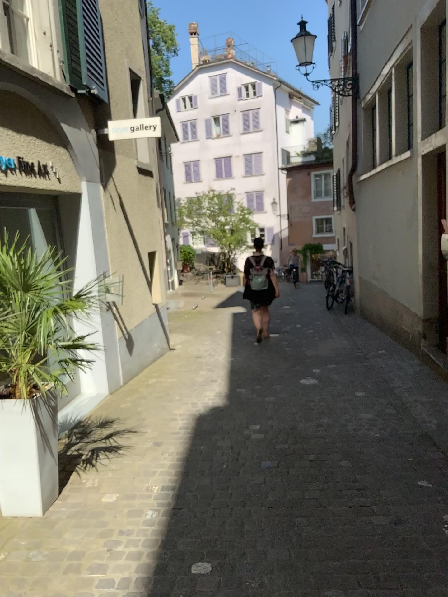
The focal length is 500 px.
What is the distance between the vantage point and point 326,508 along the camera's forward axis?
9.09 ft

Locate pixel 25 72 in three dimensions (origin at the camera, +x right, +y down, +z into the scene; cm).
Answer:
(-151, -170, 380)

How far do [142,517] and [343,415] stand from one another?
206cm

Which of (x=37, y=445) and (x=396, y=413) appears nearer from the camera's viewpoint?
(x=37, y=445)

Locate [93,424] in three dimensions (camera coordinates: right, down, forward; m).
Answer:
(-1.13, 1.09, 4.29)

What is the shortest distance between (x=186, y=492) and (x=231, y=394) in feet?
6.53

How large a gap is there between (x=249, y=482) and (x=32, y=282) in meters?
1.78

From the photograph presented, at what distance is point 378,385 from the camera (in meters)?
4.94

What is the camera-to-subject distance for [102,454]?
3650 mm

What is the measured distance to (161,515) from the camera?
278cm

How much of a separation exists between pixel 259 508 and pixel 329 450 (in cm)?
91

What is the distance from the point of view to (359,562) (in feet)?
7.56

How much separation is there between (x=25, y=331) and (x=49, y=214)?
6.81 feet

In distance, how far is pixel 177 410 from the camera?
4.57m

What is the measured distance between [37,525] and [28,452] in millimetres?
394

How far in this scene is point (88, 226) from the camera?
4.92 meters

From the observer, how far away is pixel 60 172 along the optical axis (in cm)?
443

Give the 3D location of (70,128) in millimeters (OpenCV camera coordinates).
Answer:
(-1429, -1555, 4621)

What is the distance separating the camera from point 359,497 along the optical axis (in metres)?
2.88
